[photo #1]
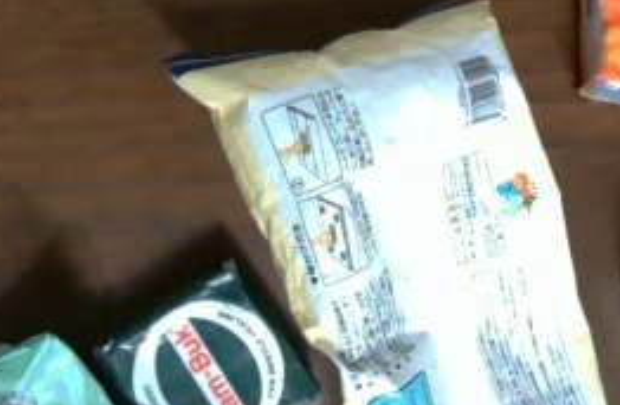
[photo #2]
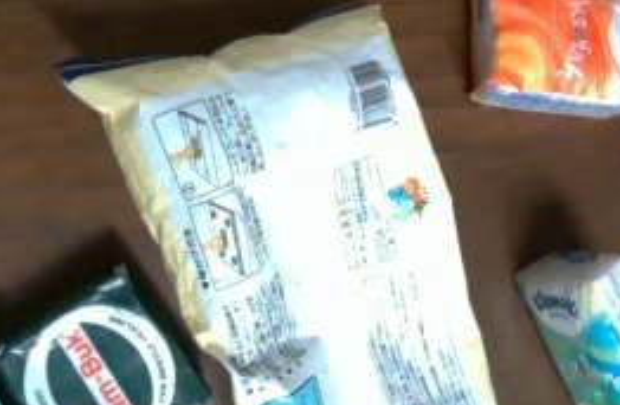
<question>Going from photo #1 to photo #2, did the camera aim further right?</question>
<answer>Yes.</answer>
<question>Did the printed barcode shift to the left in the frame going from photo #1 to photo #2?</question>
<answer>Yes.</answer>
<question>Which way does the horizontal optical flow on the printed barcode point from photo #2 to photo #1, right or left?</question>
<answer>Right.</answer>
